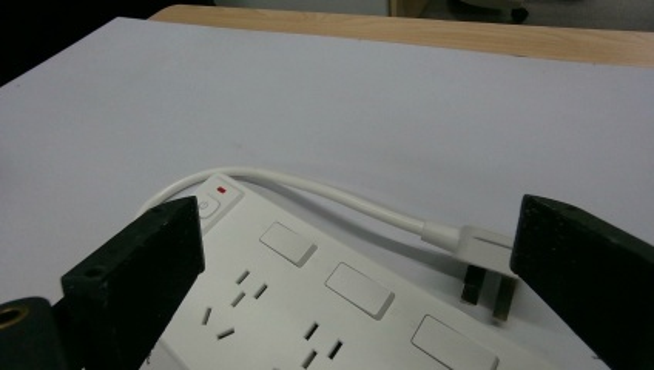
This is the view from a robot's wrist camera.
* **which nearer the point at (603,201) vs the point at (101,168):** the point at (603,201)
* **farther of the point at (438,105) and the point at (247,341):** the point at (438,105)
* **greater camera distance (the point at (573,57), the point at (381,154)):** the point at (573,57)
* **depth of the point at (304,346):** 137 mm
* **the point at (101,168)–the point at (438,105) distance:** 278 mm
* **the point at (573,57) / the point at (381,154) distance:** 220 mm
